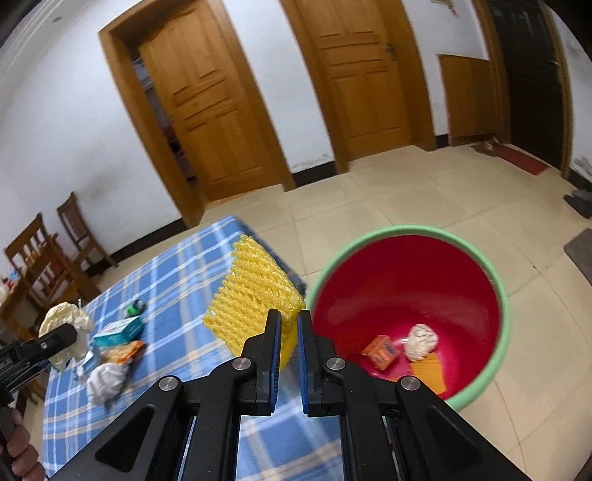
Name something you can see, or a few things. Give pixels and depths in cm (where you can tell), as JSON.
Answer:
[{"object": "yellow foam fruit net", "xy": [253, 296]}, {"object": "white wad", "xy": [422, 340], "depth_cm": 36.4}, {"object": "orange packet", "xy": [381, 350], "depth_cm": 37.4}]

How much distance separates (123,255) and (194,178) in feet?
3.58

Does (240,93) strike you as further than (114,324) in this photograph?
Yes

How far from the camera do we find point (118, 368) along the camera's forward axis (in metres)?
0.20

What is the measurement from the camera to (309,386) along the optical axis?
0.07m

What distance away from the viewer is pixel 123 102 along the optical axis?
1.23m

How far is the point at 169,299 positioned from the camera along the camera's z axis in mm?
318

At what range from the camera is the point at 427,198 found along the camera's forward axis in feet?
4.17

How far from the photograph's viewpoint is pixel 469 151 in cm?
162.9

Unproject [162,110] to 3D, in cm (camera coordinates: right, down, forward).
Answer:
(-124.7, -126.5, 177.0)

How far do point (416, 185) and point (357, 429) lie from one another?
1.62 metres

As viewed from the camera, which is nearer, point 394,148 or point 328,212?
point 328,212

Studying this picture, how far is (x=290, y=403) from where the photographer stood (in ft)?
0.52

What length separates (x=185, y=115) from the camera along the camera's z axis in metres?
1.73

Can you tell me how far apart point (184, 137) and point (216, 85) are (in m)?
0.58

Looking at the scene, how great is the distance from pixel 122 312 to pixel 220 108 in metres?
1.84

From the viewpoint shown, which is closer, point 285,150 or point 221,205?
point 285,150

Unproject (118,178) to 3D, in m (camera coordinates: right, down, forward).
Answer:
(-1.480, -0.553, 1.558)
